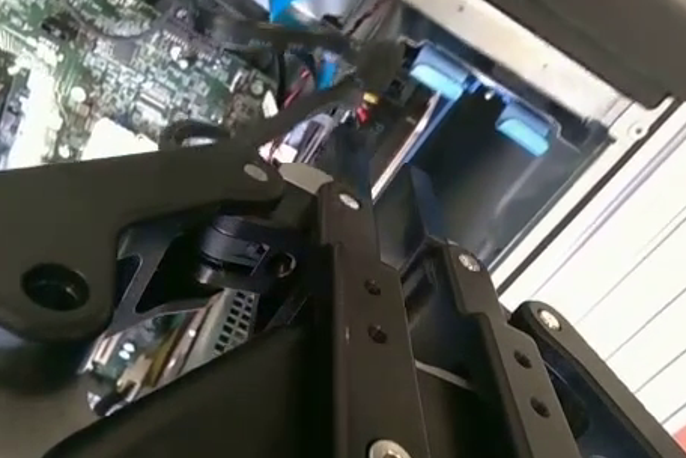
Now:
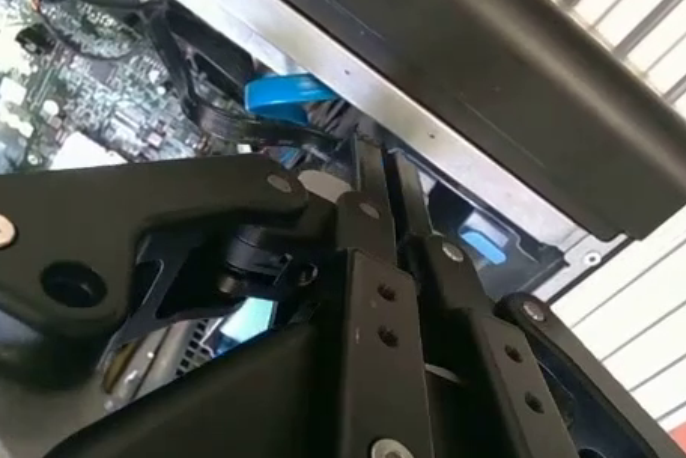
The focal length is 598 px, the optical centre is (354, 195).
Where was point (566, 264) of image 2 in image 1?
[611, 140]
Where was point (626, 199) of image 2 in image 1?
[668, 57]
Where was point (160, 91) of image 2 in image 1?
[182, 65]
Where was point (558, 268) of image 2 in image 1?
[604, 149]
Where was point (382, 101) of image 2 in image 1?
out of view
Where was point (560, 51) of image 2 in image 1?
out of view
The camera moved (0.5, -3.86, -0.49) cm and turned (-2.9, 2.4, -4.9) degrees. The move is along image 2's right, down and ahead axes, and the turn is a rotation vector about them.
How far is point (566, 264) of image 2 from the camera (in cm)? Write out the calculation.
Same point in image 1: (611, 140)
Lens distortion: small
Without the rotation = (611, 140) rotated by (2.9, -2.4, 4.9) degrees = (588, 131)
Disparity in y = 131 − 264 = -133 px
Pixels from centre = 131 − 195 = -64 px
Depth = (focal length × move down − pixels from centre × move ahead) / disparity = (598 × (-3.86) − (-64) × (-0.49)) / (-133) = (-2308.28 − 31.36) / (-133) = -2339.64 / (-133) = 17.6 cm
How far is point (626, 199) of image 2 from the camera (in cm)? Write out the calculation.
Same point in image 1: (668, 57)
Lens distortion: small
Without the rotation = (668, 57) rotated by (2.9, -2.4, 4.9) degrees = (652, 54)
Disparity in y = 54 − 199 = -145 px
Pixels from centre = 54 − 195 = -141 px
Depth = (focal length × move down − pixels from centre × move ahead) / disparity = (598 × (-3.86) − (-141) × (-0.49)) / (-145) = (-2308.28 − 69.09) / (-145) = -2377.37 / (-145) = 16.4 cm
